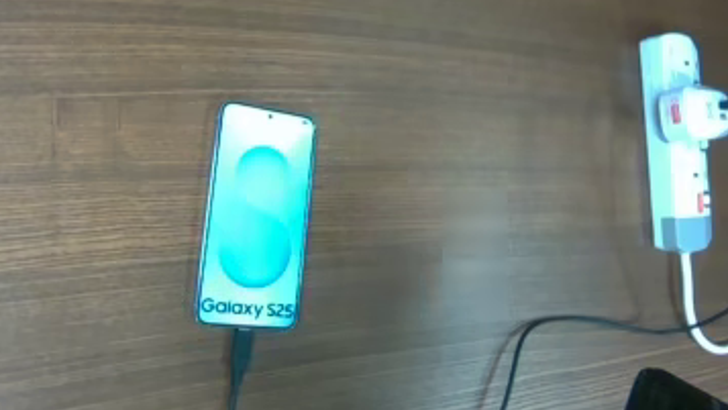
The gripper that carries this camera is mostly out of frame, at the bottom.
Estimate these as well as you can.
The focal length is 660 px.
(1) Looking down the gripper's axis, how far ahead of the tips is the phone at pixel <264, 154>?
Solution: About 0.334 meters
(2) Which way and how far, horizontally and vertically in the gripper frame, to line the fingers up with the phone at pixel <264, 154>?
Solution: Left: 0.033 meters and down: 0.116 meters
